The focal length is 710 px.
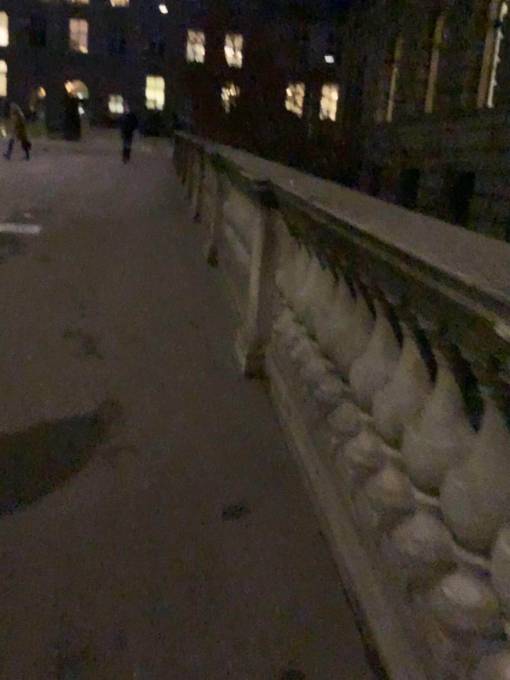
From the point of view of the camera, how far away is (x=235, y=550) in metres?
2.26

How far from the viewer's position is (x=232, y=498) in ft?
8.45

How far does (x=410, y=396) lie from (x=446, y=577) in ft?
1.51

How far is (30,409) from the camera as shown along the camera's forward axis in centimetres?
322

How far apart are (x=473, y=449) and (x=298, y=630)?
745 millimetres

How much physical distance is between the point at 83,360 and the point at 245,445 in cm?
132

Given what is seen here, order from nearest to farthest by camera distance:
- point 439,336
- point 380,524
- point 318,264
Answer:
point 439,336 < point 380,524 < point 318,264

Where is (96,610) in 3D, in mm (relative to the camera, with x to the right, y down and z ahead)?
(-431, 738, 1936)

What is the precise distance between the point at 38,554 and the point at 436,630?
47.6 inches

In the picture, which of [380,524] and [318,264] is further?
[318,264]

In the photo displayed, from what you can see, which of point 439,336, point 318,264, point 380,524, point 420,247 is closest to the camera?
point 420,247

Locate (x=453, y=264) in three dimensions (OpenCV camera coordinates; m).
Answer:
(0.37, -0.14, 1.35)

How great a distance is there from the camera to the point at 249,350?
3.85 meters

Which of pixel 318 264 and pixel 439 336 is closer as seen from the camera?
pixel 439 336

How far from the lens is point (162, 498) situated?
255 cm

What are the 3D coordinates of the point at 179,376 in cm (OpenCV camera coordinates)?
(-40, 19, 376)

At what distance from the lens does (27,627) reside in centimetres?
185

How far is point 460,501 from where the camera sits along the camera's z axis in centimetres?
154

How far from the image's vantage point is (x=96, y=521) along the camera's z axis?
2.37 m

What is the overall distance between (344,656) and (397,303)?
0.91m

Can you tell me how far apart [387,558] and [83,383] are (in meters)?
2.12

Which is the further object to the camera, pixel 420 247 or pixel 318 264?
pixel 318 264

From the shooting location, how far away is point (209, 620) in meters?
1.94
